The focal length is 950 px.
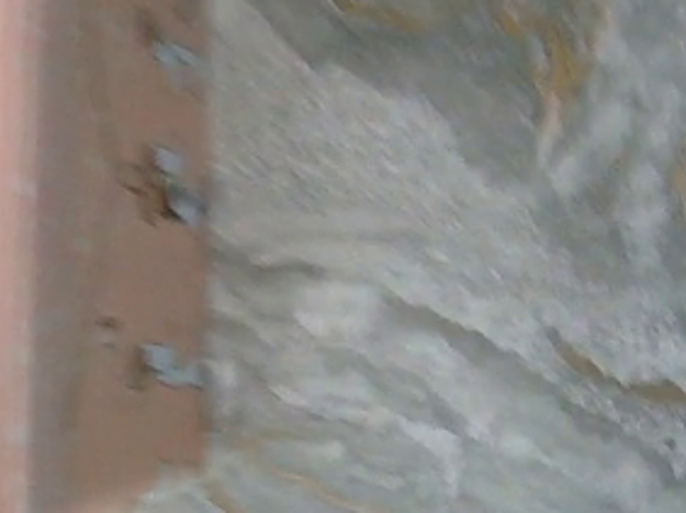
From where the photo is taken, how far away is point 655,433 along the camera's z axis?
0.760 ft

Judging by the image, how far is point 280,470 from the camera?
262 mm

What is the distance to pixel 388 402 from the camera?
0.253 meters

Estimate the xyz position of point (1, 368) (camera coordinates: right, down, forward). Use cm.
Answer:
(-7.1, 2.3, 19.0)

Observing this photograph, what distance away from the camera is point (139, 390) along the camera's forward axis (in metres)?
0.235

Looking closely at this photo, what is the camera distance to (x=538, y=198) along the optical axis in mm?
243

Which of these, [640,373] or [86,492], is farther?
[640,373]

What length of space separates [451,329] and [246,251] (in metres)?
0.061

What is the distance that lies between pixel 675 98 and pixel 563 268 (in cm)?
4.7

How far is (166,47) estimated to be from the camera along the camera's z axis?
25.1 cm

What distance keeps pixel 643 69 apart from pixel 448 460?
106 millimetres

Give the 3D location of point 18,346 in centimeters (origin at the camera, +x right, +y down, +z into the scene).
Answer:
(-6.7, 1.9, 19.1)

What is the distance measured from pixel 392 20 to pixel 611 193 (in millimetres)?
72

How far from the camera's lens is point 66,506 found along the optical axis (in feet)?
0.669

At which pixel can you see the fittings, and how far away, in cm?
(173,190), 25.4 cm

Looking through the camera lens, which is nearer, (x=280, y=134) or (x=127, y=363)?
(x=127, y=363)

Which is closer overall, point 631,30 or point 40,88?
point 40,88

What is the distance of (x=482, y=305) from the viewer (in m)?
0.246
